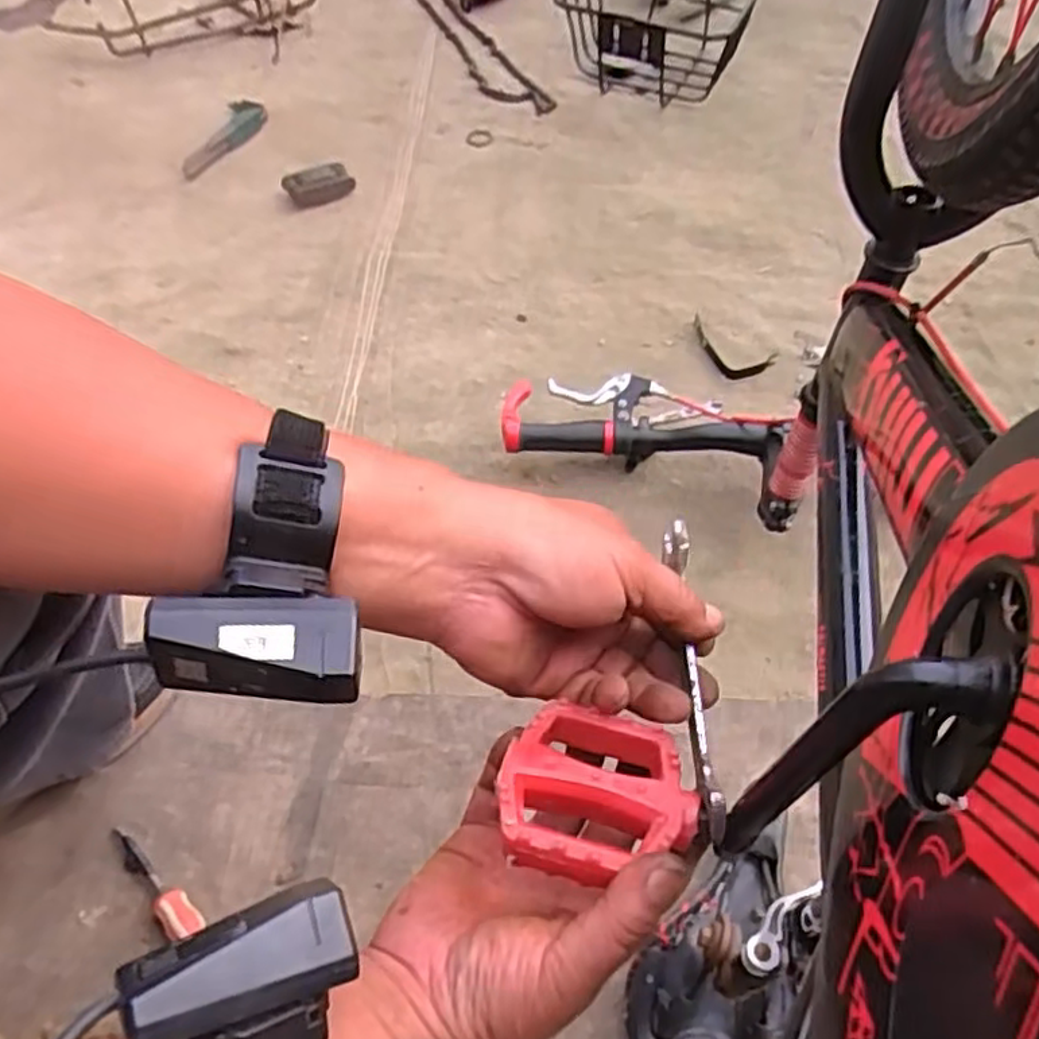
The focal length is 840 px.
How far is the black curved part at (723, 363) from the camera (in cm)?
99.0
